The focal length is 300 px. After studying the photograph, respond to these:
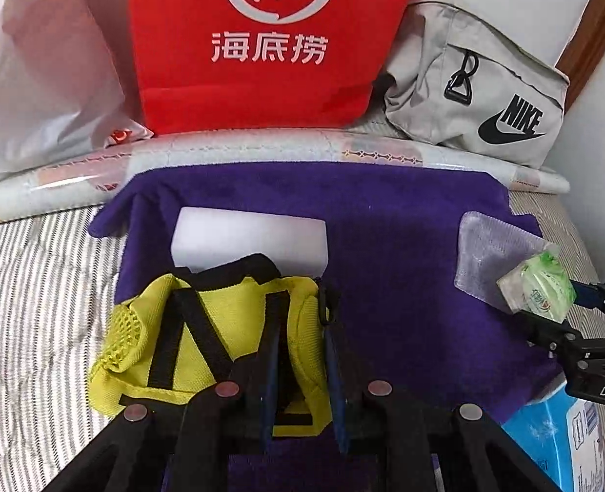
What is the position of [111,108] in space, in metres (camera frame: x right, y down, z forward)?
(-0.168, -0.123, 0.206)

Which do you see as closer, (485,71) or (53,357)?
(53,357)

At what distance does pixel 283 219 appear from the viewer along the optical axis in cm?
15.9

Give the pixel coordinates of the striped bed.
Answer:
(13, 307)

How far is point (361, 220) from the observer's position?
23.9 cm

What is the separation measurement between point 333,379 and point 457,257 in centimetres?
19.9

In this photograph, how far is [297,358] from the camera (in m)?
0.102

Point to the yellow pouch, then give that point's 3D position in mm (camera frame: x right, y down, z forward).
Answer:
(218, 336), at (-34, 37, 115)

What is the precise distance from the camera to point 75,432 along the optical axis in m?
0.116

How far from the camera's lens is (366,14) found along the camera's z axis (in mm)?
192

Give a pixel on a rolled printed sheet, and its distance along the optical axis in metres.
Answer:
(257, 151), 0.210 metres

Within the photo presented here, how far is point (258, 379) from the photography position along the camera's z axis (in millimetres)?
81

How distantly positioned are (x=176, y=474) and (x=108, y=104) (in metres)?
0.271

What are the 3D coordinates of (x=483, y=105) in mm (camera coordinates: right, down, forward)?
(202, -158, 263)

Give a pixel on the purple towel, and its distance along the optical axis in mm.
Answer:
(404, 229), 245 mm

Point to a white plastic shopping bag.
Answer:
(13, 77)

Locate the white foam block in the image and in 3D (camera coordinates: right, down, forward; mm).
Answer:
(252, 241), at (-25, -2, 149)

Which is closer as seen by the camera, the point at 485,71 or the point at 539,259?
the point at 539,259

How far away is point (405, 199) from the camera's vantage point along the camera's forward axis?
0.824 feet

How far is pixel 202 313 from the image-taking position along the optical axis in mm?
123

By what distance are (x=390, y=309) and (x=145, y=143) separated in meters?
0.221

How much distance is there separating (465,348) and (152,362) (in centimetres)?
20.7
